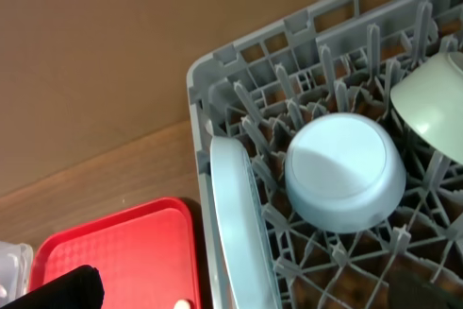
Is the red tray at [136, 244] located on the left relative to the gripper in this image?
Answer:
Yes.
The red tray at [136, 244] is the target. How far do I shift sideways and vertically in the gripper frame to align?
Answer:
It's 6.1in to the left and 8.3in down.
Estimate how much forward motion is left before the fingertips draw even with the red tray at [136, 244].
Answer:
11.2in from the fingertips.
